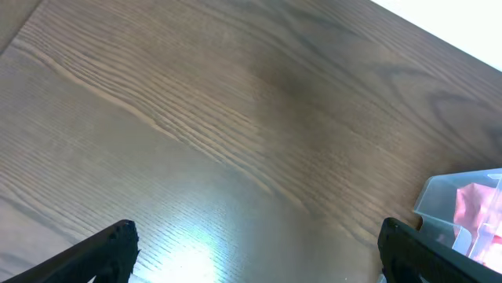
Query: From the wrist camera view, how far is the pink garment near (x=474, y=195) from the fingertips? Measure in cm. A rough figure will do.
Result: Around 37 centimetres
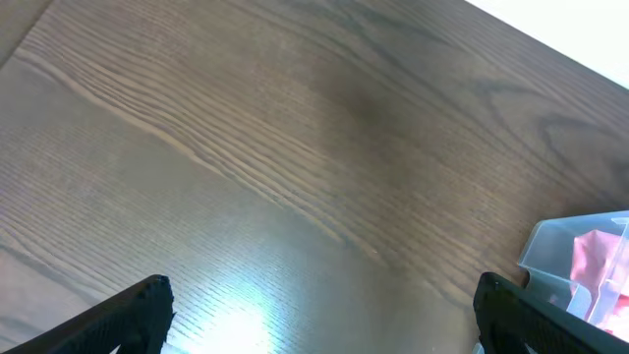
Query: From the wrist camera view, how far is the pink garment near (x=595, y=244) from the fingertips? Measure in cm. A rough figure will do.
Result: Around 37 centimetres
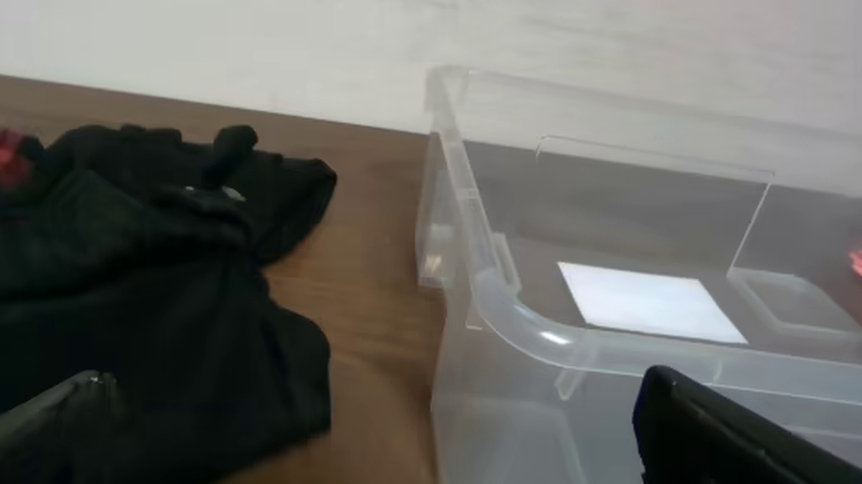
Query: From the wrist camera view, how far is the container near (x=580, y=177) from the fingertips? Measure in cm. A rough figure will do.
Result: Around 38 centimetres
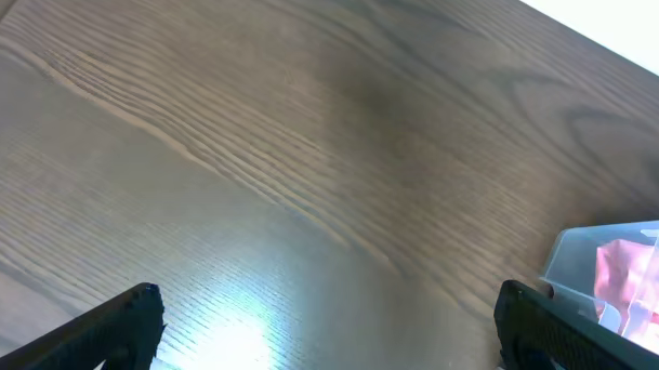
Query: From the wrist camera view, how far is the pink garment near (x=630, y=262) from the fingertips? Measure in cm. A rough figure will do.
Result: Around 37 centimetres
